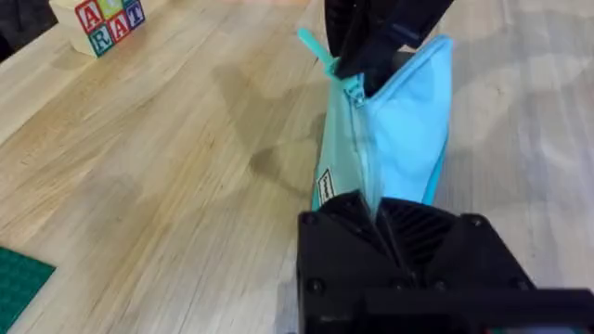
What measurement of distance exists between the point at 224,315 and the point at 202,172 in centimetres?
12.2

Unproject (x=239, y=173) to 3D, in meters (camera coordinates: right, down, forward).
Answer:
(-0.048, 0.002, 0.298)

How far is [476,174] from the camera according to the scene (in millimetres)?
311

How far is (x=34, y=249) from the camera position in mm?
250

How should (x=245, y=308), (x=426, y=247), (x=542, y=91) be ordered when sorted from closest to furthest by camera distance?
(x=426, y=247) < (x=245, y=308) < (x=542, y=91)

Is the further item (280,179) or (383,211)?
(280,179)

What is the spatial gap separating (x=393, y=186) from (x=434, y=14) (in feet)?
0.33

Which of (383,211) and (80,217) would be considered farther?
(80,217)

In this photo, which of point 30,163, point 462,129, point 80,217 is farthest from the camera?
point 462,129

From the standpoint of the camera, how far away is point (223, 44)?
0.40 meters

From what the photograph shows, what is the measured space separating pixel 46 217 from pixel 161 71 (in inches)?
7.31

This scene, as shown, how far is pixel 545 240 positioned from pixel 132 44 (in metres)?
0.46

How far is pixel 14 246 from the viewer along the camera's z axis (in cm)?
25.1

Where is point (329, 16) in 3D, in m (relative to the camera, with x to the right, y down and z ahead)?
(0.025, -0.111, 0.242)

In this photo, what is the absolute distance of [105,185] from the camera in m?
0.28

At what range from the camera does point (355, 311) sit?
9.8 centimetres

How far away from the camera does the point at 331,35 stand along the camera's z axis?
0.25m

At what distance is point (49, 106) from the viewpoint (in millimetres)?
333

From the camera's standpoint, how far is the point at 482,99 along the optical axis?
371 mm

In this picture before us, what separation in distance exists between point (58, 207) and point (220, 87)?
0.604 feet

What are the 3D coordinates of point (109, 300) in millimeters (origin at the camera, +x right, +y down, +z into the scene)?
(-128, 89, 233)

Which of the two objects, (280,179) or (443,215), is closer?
(443,215)

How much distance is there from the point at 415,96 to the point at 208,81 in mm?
235
